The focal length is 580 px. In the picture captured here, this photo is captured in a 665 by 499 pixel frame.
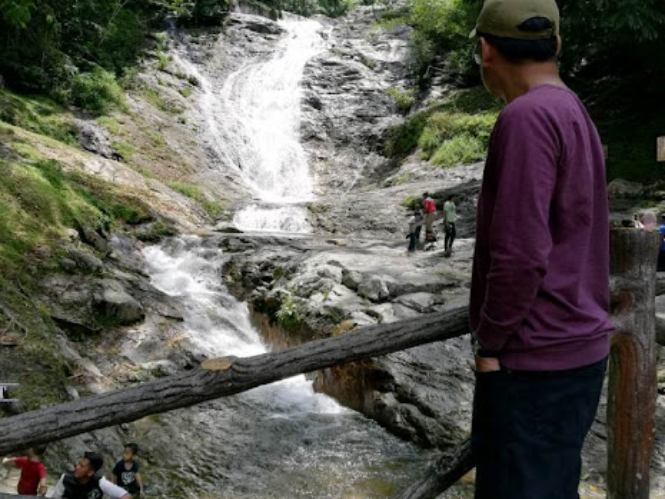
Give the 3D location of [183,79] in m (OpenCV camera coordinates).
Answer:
(-6.57, -7.52, 24.67)

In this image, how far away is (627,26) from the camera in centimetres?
1523

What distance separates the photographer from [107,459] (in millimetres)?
5452

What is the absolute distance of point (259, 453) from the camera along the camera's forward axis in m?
6.51

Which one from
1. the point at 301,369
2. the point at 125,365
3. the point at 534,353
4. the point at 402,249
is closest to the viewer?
the point at 534,353

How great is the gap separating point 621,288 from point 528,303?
1.20 m

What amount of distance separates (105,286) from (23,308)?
1.73 meters

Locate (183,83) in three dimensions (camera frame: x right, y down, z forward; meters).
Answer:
(-6.50, -7.25, 24.41)

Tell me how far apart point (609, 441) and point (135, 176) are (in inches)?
578

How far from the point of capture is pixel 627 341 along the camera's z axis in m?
2.64

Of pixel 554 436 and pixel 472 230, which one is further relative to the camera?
pixel 472 230

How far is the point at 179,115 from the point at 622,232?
21.6m

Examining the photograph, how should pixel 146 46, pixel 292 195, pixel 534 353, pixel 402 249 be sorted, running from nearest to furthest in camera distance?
pixel 534 353 < pixel 402 249 < pixel 292 195 < pixel 146 46

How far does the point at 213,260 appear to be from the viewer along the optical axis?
11562mm

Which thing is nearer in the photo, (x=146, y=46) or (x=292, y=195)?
(x=292, y=195)

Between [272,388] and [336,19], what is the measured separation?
34.8 meters

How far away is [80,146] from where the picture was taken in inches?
621

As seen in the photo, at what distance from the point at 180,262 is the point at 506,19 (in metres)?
10.5

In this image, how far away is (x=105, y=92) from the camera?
19.3 meters

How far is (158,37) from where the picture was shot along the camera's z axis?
26.2 meters

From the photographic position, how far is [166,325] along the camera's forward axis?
8.60 metres

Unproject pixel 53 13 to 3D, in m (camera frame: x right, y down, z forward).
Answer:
(-8.90, -7.53, 17.39)

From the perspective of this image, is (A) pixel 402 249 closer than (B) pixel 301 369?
No
